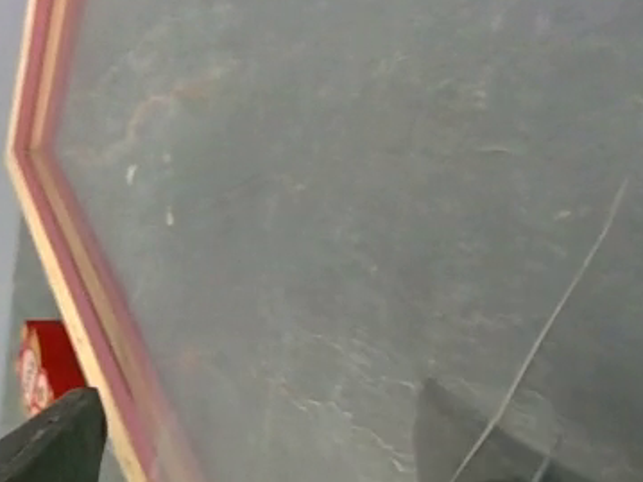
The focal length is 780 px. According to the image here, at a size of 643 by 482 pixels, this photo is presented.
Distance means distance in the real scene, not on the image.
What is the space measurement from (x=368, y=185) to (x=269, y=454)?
0.089 meters

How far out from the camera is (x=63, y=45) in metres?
0.406

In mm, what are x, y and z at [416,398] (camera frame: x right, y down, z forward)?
(22, 37, 181)

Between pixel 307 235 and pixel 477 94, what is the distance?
7.0cm

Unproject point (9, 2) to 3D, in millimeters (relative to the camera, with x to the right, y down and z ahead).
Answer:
(-210, -159, 521)

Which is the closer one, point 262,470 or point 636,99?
point 636,99

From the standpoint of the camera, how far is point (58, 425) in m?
0.114

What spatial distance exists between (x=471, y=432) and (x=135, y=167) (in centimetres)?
24.6

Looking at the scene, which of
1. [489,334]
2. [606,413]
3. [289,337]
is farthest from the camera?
[289,337]

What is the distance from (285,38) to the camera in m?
0.235

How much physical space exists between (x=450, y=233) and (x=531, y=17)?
0.047m

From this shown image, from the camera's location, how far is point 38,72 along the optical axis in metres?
0.412

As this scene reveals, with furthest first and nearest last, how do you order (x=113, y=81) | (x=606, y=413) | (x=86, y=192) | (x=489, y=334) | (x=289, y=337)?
(x=86, y=192), (x=113, y=81), (x=289, y=337), (x=489, y=334), (x=606, y=413)

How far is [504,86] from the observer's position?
165 millimetres

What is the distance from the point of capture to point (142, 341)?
31.8 centimetres

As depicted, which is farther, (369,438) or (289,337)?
(289,337)

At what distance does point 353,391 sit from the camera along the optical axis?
0.658 ft

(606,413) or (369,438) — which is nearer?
(606,413)

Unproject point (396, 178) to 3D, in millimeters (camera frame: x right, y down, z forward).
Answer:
(18, -15, 191)

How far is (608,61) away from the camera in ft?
0.477

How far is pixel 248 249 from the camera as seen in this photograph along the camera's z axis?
0.815 feet

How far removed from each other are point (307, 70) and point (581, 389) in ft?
0.402

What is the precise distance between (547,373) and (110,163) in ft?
0.848
